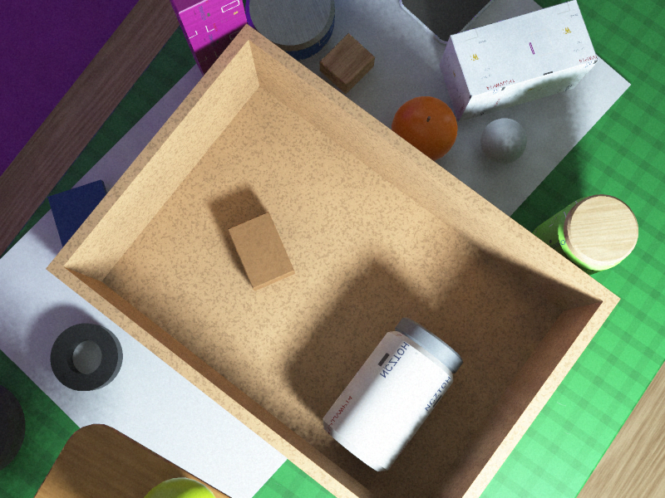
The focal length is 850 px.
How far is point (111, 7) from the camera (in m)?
1.45
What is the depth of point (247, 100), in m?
0.82
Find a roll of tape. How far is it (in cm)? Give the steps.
Location: (66, 356)
Edges: (51, 357), (122, 357)
Span in the image = 122 - 51 = 71 px
Real span ≈ 6.4 cm
Distance = focal length × real span / span in the image = 850 × 6.4 / 71 = 76.6 cm
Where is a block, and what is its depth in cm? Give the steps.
Location: (347, 63)
Edges: (332, 48), (361, 77)
Span in the image = √((361 - 332)² + (77 - 48)²) = 41 px
Real span ≈ 3.8 cm
Distance = focal length × real span / span in the image = 850 × 3.8 / 41 = 78.8 cm
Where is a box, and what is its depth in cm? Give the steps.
Location: (261, 251)
Edges: (248, 220), (274, 282)
Span in the image = √((274 - 248)² + (282 - 220)²) = 67 px
Real span ≈ 6.2 cm
Distance = focal length × real span / span in the image = 850 × 6.2 / 67 = 78.7 cm
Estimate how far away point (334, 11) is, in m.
0.80
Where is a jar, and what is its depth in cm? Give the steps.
Location: (392, 394)
Edges: (350, 451), (436, 336)
Span in the image = √((436 - 350)² + (451 - 336)²) = 144 px
Real span ≈ 12.0 cm
Distance = focal length × real span / span in the image = 850 × 12.0 / 144 = 70.8 cm
